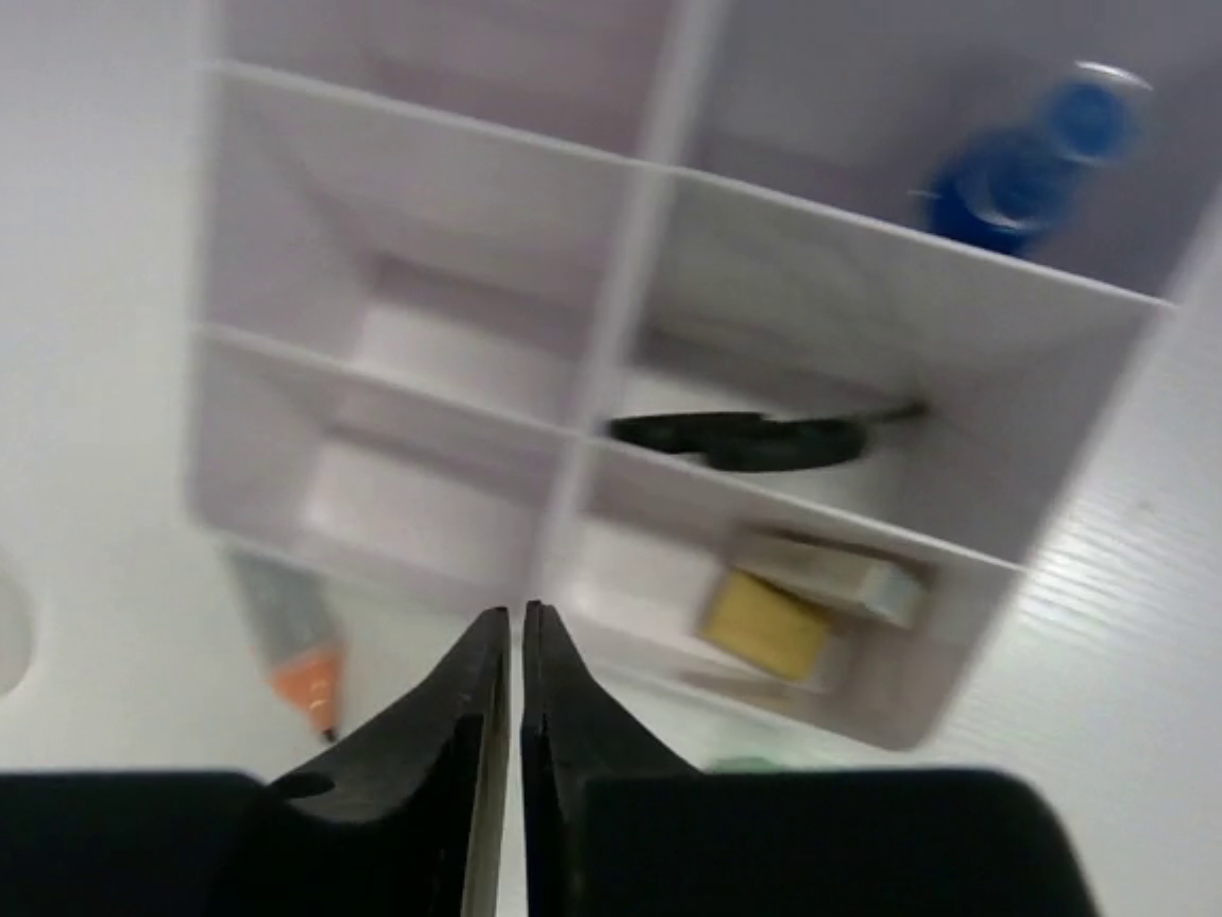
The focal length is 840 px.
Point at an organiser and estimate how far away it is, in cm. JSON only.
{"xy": [508, 228], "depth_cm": 20.6}
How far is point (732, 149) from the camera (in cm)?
22.2
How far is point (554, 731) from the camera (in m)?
0.088
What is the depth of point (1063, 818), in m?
0.245
